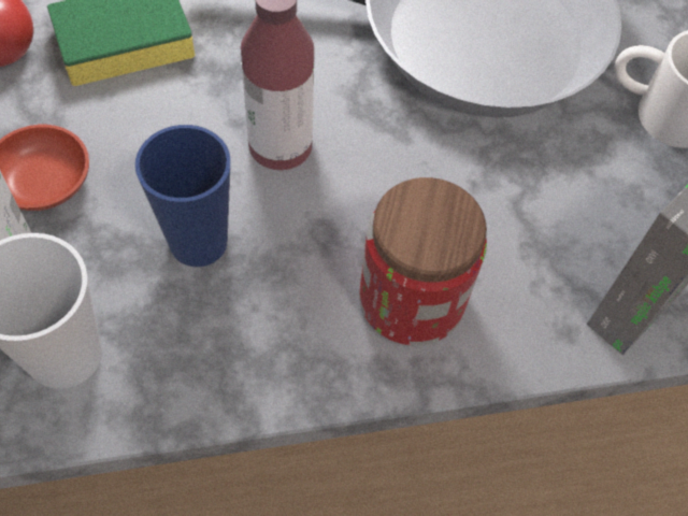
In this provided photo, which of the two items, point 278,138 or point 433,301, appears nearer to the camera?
point 433,301

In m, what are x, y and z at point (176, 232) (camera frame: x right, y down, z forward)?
(-0.125, -0.019, 0.673)

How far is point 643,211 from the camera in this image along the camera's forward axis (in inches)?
30.52

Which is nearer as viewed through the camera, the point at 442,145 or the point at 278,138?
the point at 278,138

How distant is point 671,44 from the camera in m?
0.769

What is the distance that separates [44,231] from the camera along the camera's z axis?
0.739 m

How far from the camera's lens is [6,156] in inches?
29.89

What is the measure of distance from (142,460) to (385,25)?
1.487 feet

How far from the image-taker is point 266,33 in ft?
2.143

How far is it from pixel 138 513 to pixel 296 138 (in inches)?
39.63

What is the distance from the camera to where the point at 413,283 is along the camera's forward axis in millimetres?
615

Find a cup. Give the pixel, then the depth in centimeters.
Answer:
(187, 175), 70.1 centimeters

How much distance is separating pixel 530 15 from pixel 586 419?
98.4 centimetres

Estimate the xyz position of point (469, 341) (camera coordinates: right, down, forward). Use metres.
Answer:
(0.100, 0.066, 0.707)

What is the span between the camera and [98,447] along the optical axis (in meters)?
0.653

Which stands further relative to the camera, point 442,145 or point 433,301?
point 442,145

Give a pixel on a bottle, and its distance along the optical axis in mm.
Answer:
[278,85], 681 mm

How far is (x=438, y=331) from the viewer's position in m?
0.681

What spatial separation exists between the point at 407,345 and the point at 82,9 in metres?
0.424
